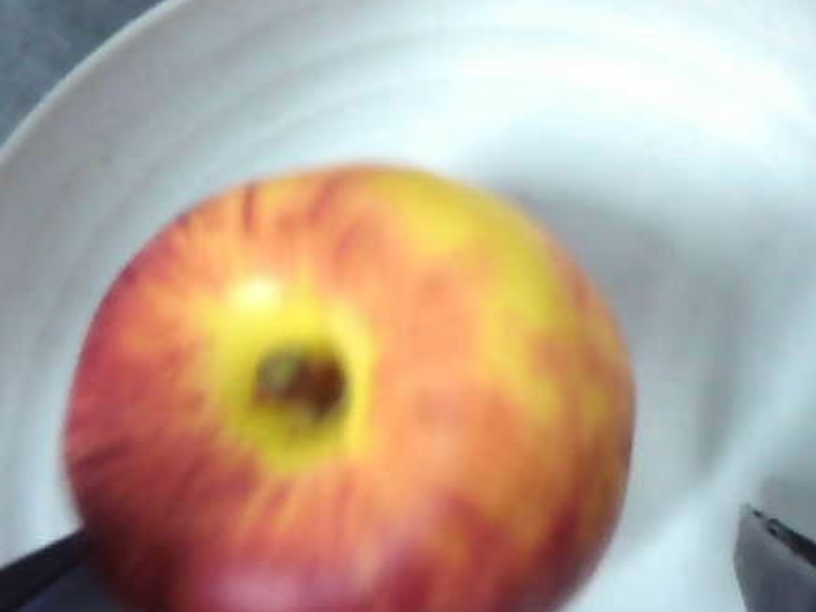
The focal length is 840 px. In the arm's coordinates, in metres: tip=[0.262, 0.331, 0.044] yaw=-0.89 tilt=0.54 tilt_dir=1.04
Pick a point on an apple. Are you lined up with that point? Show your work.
Apple: pixel (347, 442)
Where the gripper would land: (470, 566)
Gap right in the picture ~ -0.007 m
Gap up in the picture ~ 0.017 m
Picture right, in the arm's axes = (cos(yaw), sin(yaw)) = (cos(-0.89), sin(-0.89)) = (0.629, -0.777)
Picture up, in the arm's axes = (-sin(yaw), cos(yaw)) = (0.777, 0.629)
Move = gap right * picture right + gap up * picture up = -0.007 * (0.629, -0.777) + 0.017 * (0.777, 0.629) = (0.009, 0.016) m
New position = tip + move = (0.262, 0.331) + (0.009, 0.016) = (0.271, 0.347) m
Length of the move = sqrt(0.009**2 + 0.016**2) = 0.018 m
Lined up (within 0.02 m)? 0.018 < 0.02, so yes
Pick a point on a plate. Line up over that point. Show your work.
Plate: pixel (809, 227)
Where the gripper would land: (470, 566)
Gap right in the picture ~ 0.051 m
Gap up in the picture ~ 0.054 m
Picture right, in the arm's axes = (cos(yaw), sin(yaw)) = (cos(-0.89), sin(-0.89)) = (0.629, -0.777)
Picture up, in the arm's axes = (-sin(yaw), cos(yaw)) = (0.777, 0.629)
Move = gap right * picture right + gap up * picture up = 0.051 * (0.629, -0.777) + 0.054 * (0.777, 0.629) = (0.074, -0.006) m
New position = tip + move = (0.262, 0.331) + (0.074, -0.006) = (0.336, 0.325) m
Length of the move = sqrt(0.074**2 + (-0.006)**2) = 0.074 m
Lined up before moving (within 0.02 m)? 0.074 >= 0.02, so no
